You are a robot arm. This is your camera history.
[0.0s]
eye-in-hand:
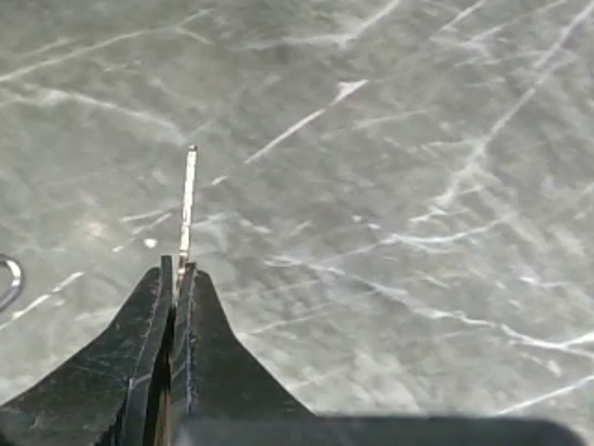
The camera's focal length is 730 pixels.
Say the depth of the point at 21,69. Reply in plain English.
Looking through the camera, the point at 21,69 is about 456 millimeters away.
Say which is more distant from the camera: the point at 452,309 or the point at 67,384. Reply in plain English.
From the camera's viewpoint, the farther of the point at 452,309 and the point at 67,384 is the point at 452,309.
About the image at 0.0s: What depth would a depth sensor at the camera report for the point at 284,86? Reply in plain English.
Looking through the camera, the point at 284,86 is about 468 millimeters away.
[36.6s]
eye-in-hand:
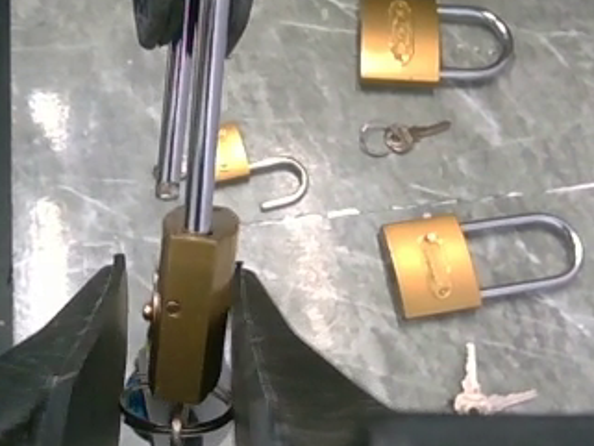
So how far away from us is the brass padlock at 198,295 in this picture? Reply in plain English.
As far as I can tell, the brass padlock at 198,295 is 112 millimeters from the camera.
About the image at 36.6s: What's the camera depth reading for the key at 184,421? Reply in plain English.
The key at 184,421 has a depth from the camera of 121 millimeters.
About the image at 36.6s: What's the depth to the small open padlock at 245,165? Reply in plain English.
Along the camera's viewing axis, the small open padlock at 245,165 is 448 millimeters out.
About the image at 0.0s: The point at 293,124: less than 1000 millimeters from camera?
yes
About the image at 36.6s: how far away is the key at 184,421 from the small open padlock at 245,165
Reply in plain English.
The direct distance between the small open padlock at 245,165 and the key at 184,421 works out to 334 millimeters.
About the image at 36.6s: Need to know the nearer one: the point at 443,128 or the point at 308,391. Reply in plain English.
Between the point at 443,128 and the point at 308,391, the one closer to the camera is the point at 308,391.
